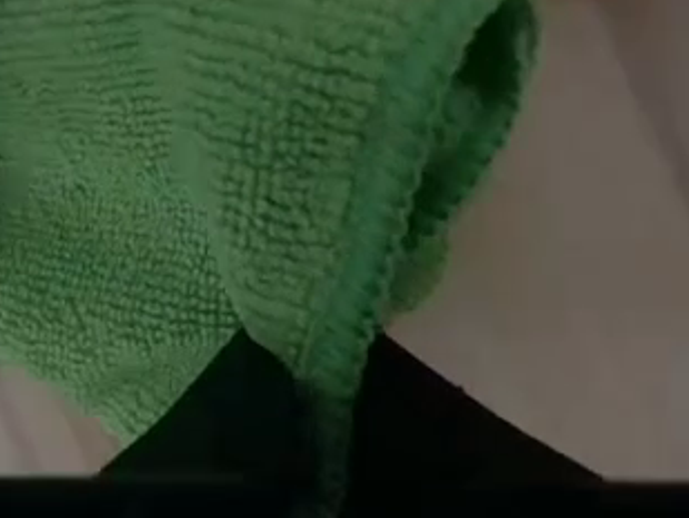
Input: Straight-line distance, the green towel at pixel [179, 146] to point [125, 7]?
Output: 2 cm
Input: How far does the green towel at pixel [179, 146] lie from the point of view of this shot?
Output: 9 cm
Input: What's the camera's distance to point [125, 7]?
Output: 9 cm
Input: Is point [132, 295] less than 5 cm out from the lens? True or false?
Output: false
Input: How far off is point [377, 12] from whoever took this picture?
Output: 8 cm
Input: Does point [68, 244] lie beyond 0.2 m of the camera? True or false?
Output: false
